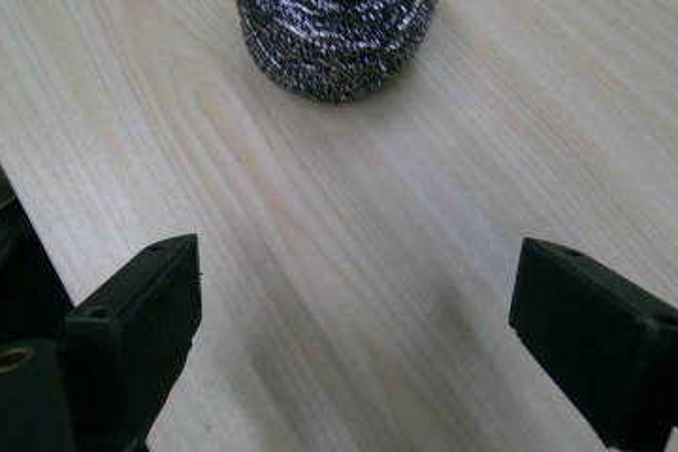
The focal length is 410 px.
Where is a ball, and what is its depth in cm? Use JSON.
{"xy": [338, 44], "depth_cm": 11.0}
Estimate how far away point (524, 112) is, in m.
0.135
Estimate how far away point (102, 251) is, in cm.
13.0
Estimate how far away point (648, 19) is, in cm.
14.1
